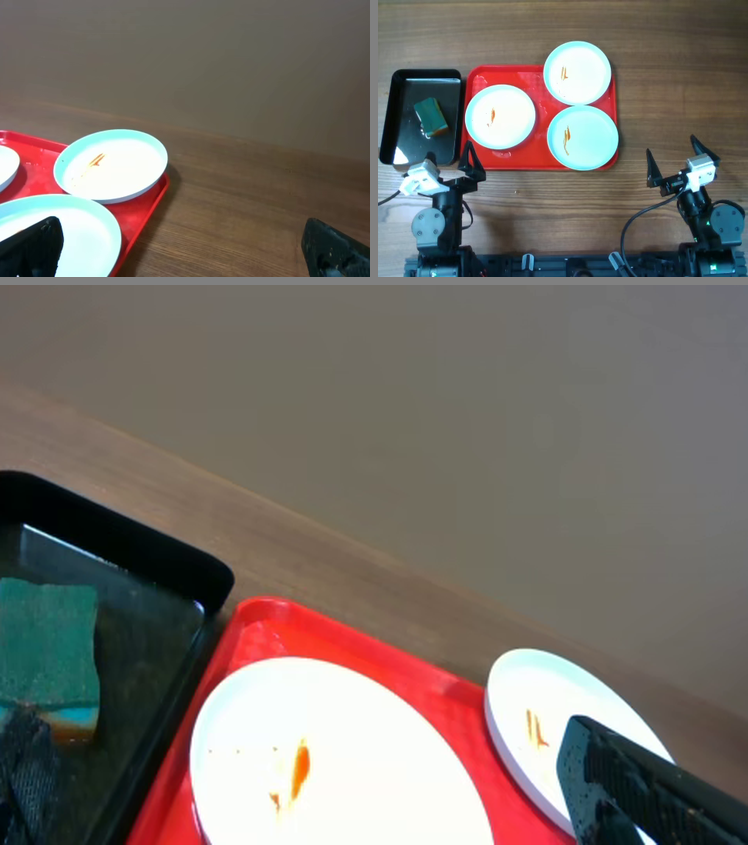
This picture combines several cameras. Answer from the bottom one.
(1) Measure how far the tray near (323,635) is from the gripper's fingertips. Round it. Reply in plain English.
Solution: The gap is 0.33m.
